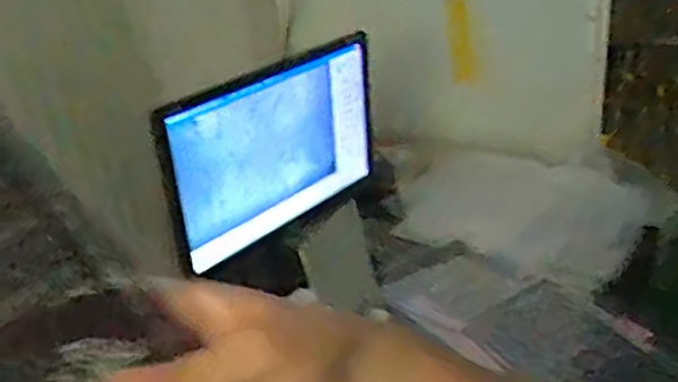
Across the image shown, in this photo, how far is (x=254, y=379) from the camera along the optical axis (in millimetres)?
260

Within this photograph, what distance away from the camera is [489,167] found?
52.34 inches

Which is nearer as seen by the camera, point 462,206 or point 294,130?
point 294,130

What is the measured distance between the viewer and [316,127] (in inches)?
46.72

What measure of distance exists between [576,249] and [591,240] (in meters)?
0.034

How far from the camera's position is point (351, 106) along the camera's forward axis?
47.32 inches

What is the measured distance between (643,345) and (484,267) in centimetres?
24.9

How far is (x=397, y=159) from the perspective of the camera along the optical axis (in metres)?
1.408

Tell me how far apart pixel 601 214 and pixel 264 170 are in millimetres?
652

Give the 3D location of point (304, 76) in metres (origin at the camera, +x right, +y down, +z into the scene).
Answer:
(-0.055, -0.182, 1.099)

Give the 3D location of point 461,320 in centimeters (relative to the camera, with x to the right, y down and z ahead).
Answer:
(19.2, 20.3, 108.6)

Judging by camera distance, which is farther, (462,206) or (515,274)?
(462,206)

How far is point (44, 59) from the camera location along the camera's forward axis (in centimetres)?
148.7

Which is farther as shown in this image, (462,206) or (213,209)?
(462,206)

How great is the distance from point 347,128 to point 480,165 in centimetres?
28.3

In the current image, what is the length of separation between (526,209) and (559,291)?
12.09 inches

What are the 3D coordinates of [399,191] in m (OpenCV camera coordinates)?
(0.122, 0.001, 1.398)

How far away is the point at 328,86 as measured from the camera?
3.795ft

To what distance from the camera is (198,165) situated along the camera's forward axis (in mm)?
1028

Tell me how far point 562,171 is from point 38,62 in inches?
43.60

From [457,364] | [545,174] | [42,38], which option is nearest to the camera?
[457,364]

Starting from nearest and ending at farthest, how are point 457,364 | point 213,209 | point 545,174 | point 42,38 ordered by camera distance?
1. point 457,364
2. point 213,209
3. point 545,174
4. point 42,38

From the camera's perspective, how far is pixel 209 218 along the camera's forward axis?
1.060 m
